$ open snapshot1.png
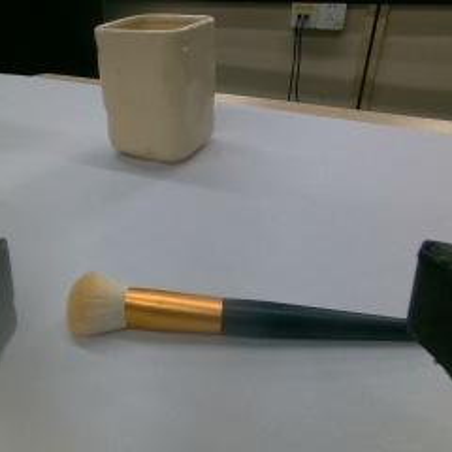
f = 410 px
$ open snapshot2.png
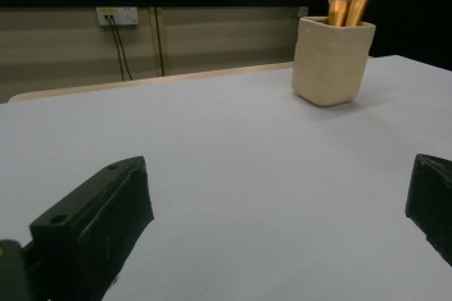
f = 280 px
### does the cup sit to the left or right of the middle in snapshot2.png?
right

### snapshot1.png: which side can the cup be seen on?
left

